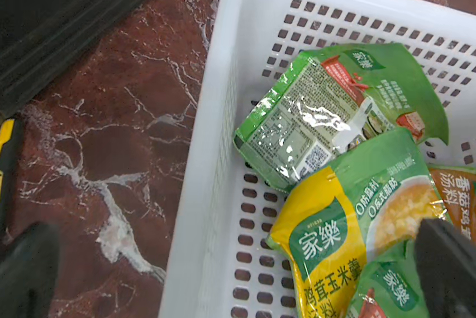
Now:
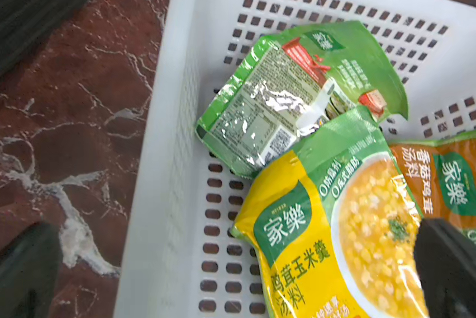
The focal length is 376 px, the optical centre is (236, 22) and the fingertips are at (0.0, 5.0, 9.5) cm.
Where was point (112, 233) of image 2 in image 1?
[151, 233]
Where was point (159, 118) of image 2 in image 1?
[204, 127]
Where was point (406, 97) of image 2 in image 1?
[447, 121]
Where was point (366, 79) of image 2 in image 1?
[406, 101]
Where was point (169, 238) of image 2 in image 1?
[208, 244]
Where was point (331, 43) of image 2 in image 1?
[370, 63]
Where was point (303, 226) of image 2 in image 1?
[339, 243]
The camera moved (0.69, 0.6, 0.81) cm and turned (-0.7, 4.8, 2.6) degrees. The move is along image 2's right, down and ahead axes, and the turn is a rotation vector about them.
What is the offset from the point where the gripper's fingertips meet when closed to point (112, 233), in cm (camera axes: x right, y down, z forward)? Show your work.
Match in image 1: (151, 233)
Lens distortion: small, but non-square pixels can throw off triangulation
Depth ≈ 23.5 cm
Right of the camera ≈ -7.8 cm
Down from the camera ≈ 12.3 cm
Offset = (right, down, depth) − fingertips = (-7.8, 12.3, 23.5) − (0.0, 5.0, 9.5) = (-7.8, 7.3, 14.0) cm
Would the fingertips close on that exact spot? no
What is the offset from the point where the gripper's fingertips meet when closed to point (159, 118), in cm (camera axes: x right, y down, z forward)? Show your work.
Match in image 1: (204, 127)
Lens distortion: small
With the camera's turn undone = (204, 127) rotated by (0.7, -4.8, -2.6) degrees = (177, 125)
Disparity in x = 177 − 159 = 18 px
Pixels from centre = 177 − 236 = -59 px
Depth = (focal length × move right − pixels from centre × move ahead) / disparity = (376 × 0.69 − (-59) × 0.81) / 18 = (259.44 − (-47.79)) / 18 = 307.23 / 18 = 17.1 cm
Right of the camera ≈ -3.5 cm
Down from the camera ≈ 4.1 cm
Offset = (right, down, depth) − fingertips = (-3.5, 4.1, 17.1) − (0.0, 5.0, 9.5) = (-3.5, -0.9, 7.6) cm
Would the fingertips close on that exact spot? no
